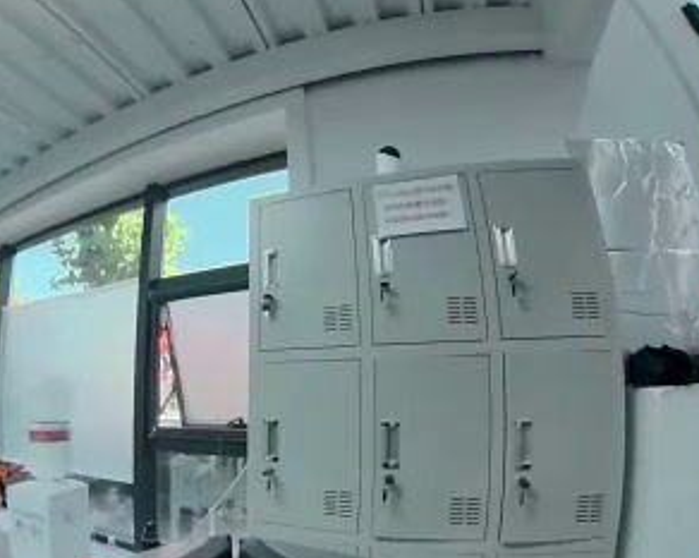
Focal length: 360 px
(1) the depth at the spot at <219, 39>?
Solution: 66.5 inches.
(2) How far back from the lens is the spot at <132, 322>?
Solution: 75.5 inches.
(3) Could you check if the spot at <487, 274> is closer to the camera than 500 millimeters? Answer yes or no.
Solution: No.
